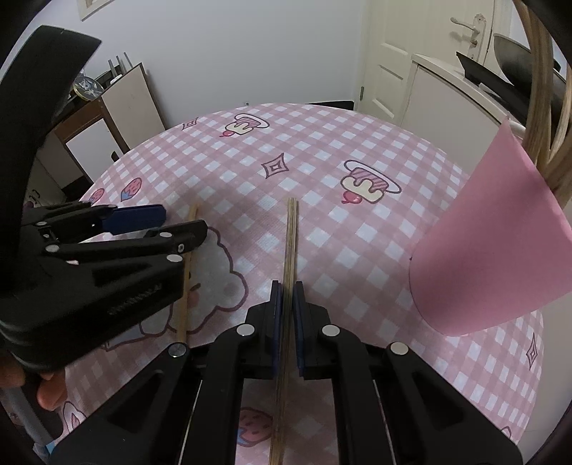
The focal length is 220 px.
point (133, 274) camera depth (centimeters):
6
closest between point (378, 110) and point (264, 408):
point (264, 408)
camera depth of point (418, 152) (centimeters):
19
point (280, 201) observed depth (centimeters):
17
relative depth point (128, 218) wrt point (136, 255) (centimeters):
5
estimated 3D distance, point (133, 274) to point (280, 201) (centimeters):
12
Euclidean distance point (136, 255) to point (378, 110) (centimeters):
153
